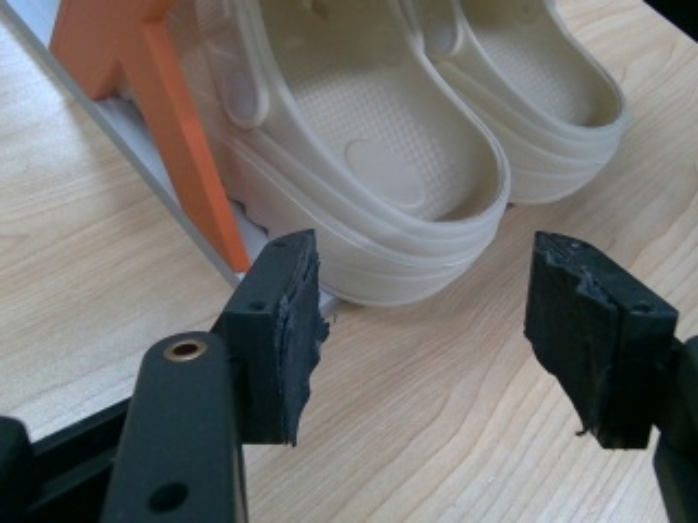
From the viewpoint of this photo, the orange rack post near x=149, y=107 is 170 mm away.
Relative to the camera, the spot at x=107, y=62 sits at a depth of 178 mm.
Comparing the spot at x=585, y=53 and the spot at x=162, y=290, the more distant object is the spot at x=585, y=53.
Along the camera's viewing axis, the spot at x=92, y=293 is 185 mm out.
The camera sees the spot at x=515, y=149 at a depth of 217 mm.
